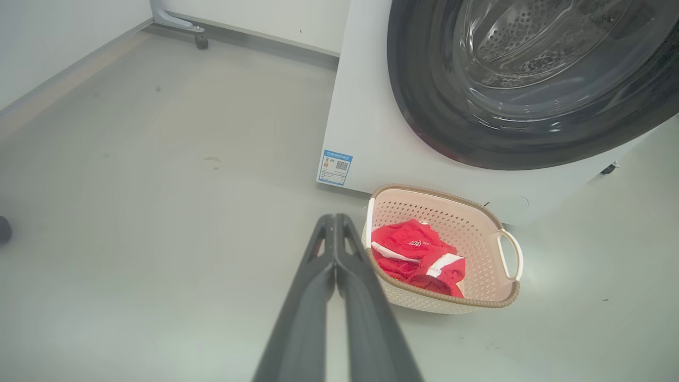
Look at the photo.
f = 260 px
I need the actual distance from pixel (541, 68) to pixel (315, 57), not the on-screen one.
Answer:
96.1 centimeters.
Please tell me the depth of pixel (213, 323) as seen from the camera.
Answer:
46.9 centimeters.
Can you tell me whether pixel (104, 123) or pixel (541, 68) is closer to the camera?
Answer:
Pixel (541, 68).
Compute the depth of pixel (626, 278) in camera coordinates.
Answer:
73.5 centimeters.
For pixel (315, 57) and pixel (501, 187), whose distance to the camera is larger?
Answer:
Pixel (315, 57).
